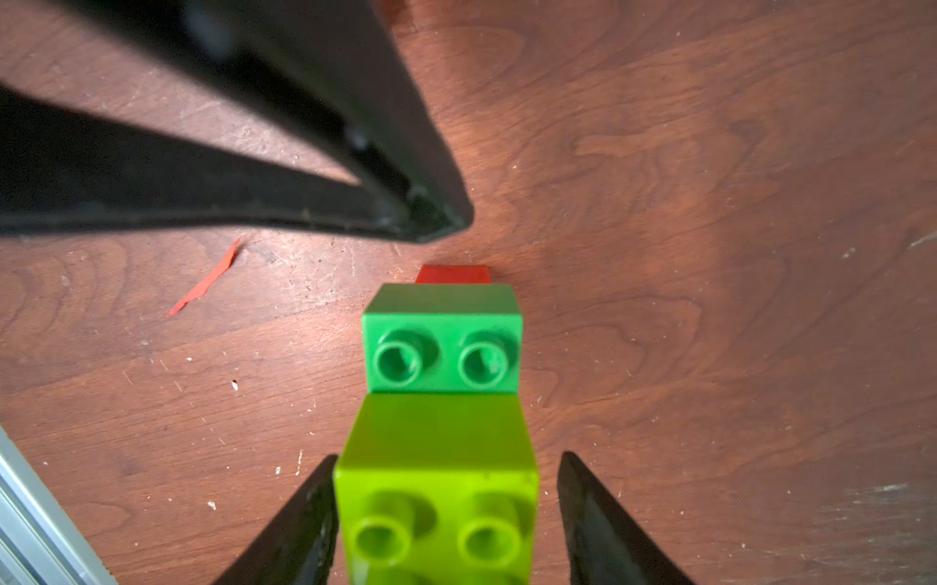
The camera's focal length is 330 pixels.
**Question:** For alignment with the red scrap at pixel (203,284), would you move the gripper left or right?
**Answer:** left

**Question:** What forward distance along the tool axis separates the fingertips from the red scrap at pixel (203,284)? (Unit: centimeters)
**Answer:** 8.7 centimetres

